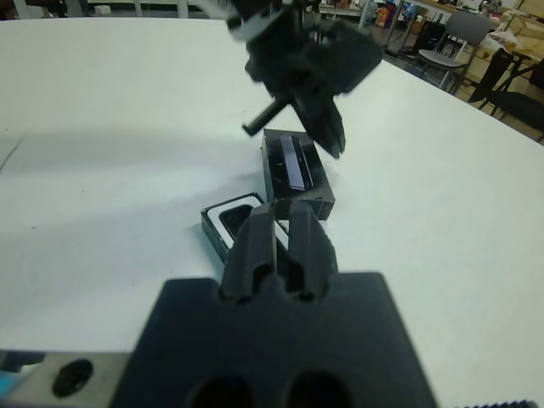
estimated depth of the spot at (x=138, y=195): 8.5 in.
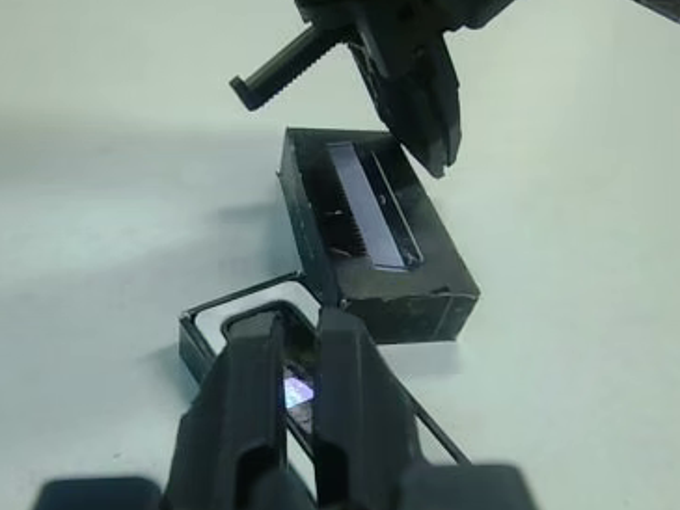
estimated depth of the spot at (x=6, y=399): 6.3 in.
